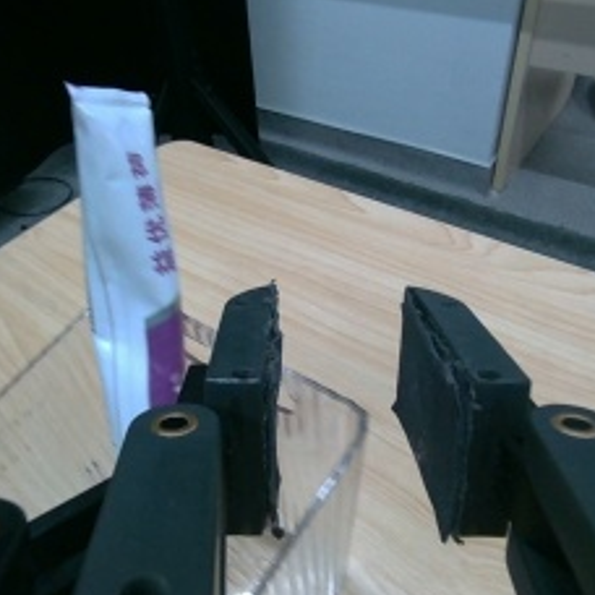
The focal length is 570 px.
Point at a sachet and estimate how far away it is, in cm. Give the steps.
Pixel: (126, 264)
Endpoints: (87, 266), (175, 258)
Apparent span = √((175 - 87)² + (266 - 258)²) = 88 px
True span ≈ 2.9 cm
Distance = focal length · true span / apparent span = 570 · 2.9 / 88 = 18.8 cm
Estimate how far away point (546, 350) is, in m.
0.32
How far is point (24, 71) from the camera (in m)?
1.38
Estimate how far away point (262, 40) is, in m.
1.50
